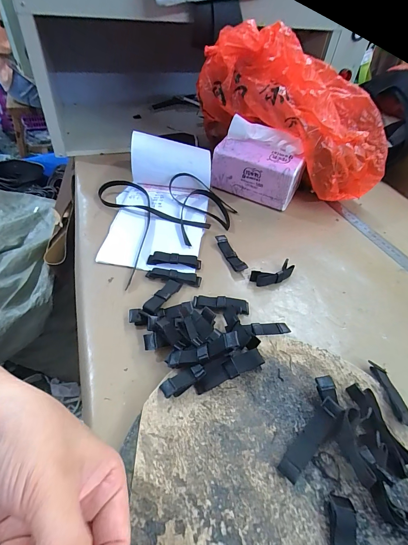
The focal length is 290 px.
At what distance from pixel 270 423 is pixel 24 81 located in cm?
145.0

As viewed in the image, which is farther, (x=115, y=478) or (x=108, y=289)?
(x=108, y=289)

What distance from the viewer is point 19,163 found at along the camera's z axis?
1.411 meters

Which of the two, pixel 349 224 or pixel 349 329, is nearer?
pixel 349 329

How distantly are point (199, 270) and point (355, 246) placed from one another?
0.812 feet

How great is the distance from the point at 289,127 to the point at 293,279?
0.228 meters

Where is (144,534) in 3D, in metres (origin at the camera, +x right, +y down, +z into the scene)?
(-0.039, 0.172, 0.190)

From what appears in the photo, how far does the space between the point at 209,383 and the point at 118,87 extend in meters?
0.768

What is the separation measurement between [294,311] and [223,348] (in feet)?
0.441

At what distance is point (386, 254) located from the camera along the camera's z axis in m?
0.429

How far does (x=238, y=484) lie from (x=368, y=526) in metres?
0.093

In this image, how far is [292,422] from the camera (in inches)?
9.68

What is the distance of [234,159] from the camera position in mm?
461

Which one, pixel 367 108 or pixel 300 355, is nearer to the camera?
pixel 300 355

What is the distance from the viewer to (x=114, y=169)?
0.535m

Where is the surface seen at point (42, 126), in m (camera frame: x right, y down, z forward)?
(-1.035, -0.936, 1.856)

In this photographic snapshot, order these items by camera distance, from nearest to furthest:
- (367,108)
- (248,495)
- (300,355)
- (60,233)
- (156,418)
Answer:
(248,495)
(156,418)
(300,355)
(367,108)
(60,233)

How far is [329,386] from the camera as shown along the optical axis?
0.257 metres

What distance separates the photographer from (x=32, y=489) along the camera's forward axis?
0.136 m

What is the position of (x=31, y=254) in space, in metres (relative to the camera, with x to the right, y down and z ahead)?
(-0.462, -0.049, 0.772)

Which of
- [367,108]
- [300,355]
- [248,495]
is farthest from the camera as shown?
[367,108]

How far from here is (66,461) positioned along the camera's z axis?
0.488 ft

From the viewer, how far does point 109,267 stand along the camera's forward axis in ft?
1.203
